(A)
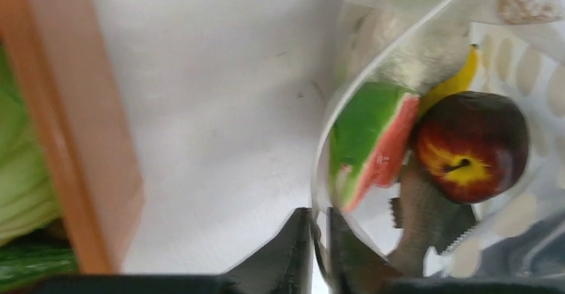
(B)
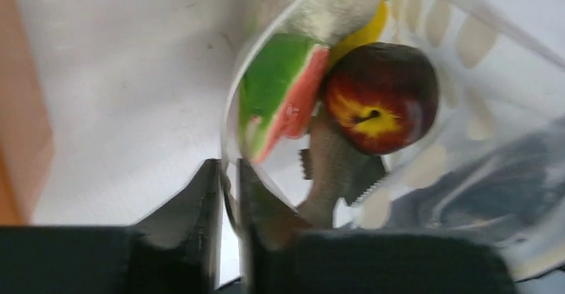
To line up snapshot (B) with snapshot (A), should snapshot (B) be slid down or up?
Down.
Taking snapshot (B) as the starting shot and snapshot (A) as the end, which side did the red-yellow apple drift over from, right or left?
Left.
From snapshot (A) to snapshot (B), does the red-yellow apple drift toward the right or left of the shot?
Left.
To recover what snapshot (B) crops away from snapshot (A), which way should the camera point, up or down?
Up.
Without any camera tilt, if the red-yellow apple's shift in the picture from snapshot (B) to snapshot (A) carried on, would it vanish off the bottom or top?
Bottom.
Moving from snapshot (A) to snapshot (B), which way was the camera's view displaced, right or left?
Right.
